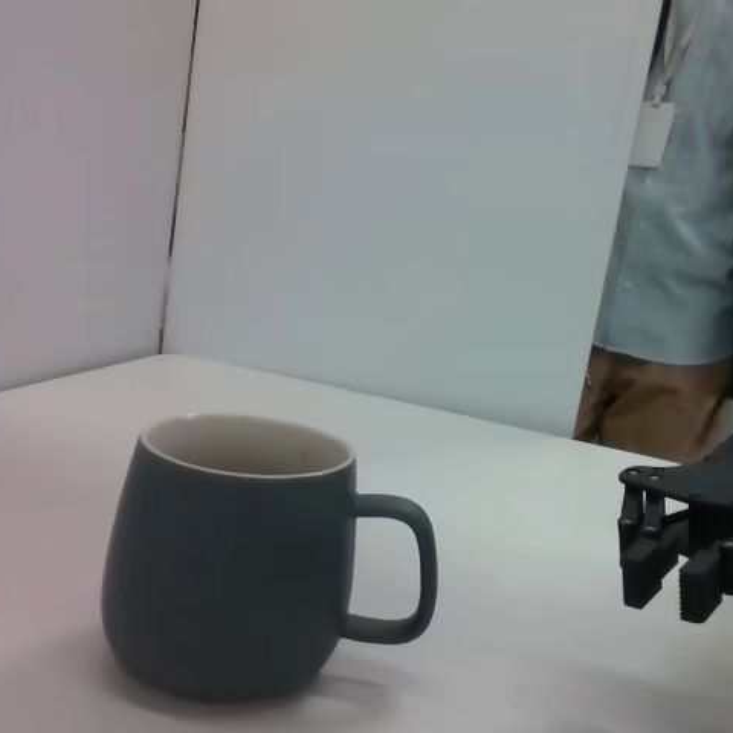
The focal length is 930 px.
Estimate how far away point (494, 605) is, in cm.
48.6
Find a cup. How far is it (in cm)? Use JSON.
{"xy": [228, 561], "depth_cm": 34.4}
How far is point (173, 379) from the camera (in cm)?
81.3
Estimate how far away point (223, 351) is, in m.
0.903
